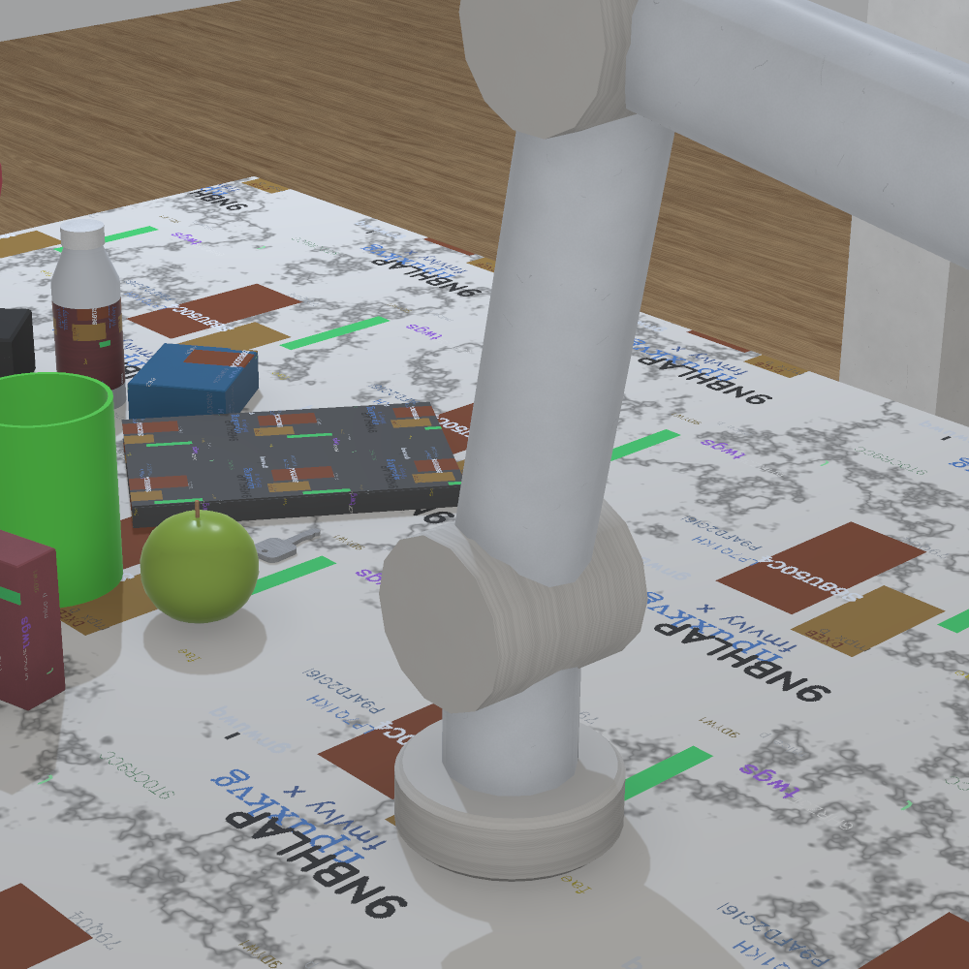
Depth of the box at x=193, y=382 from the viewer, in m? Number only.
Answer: 1.62
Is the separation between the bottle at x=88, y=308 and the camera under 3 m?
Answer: yes
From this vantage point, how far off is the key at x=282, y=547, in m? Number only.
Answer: 1.44
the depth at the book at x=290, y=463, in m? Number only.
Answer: 1.53
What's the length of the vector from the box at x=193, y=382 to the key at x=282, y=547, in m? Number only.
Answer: 0.22
